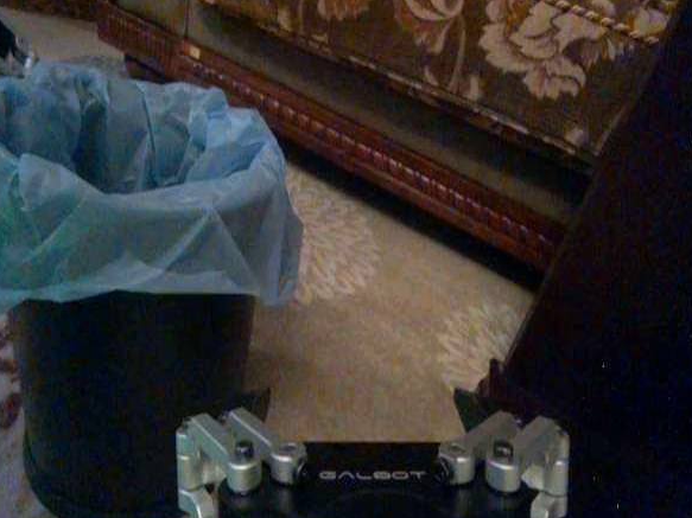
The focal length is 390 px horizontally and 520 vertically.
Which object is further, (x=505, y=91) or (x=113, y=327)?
(x=505, y=91)

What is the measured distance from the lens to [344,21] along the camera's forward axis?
29.98 inches

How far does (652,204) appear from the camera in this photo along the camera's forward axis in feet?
1.43

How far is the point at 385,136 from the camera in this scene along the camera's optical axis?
89.7cm

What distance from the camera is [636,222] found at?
0.45 meters

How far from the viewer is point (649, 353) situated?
18.68 inches

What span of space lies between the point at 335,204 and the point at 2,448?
0.72 meters

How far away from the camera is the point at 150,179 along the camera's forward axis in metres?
0.40

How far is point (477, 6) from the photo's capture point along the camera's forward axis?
27.33 inches

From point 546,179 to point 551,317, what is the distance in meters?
0.37

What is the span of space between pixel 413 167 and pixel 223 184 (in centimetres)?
64.6

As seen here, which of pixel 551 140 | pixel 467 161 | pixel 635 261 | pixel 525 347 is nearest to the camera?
pixel 635 261

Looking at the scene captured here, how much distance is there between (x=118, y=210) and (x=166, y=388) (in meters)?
0.14

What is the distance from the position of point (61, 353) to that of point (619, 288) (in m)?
0.59

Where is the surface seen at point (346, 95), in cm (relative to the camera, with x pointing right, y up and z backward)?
(0.0, 28.2, -89.3)

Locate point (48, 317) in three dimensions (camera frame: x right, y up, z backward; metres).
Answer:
(-0.234, -0.034, -0.295)

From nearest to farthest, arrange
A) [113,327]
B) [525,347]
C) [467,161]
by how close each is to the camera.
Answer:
[113,327], [525,347], [467,161]

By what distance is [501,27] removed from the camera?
68.9cm

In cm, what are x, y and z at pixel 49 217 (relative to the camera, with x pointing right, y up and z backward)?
(-19.6, 2.1, -25.1)

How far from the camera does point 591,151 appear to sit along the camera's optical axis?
2.258ft

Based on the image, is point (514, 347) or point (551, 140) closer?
point (514, 347)

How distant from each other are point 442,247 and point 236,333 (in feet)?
2.25

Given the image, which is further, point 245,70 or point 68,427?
point 245,70
